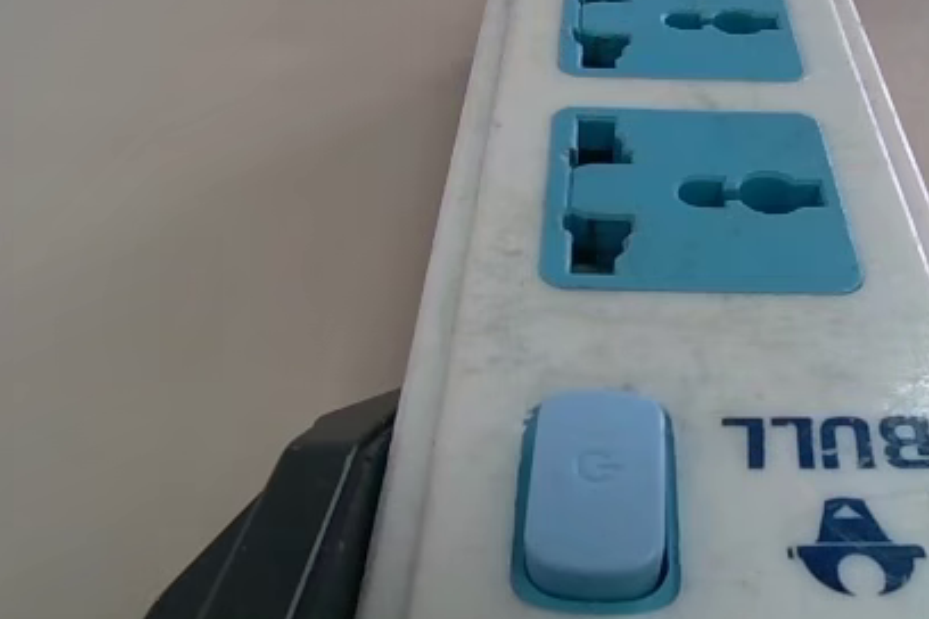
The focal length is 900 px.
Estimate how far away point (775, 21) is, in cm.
13.0
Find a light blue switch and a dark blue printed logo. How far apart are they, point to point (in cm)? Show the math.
Light blue switch: pixel (599, 449), depth ~ 7.2 cm
Dark blue printed logo: pixel (852, 529), depth ~ 7.1 cm
Offset across the image ~ 2.1 cm
Depth offset = 7.2 - 7.1 = 0.1 cm
Straight-line distance = sqrt(offset across the image**2 + depth offset**2) = sqrt(2.1**2 + 0.1**2) = 2.1 cm
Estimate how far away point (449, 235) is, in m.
0.099
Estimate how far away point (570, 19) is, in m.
0.128
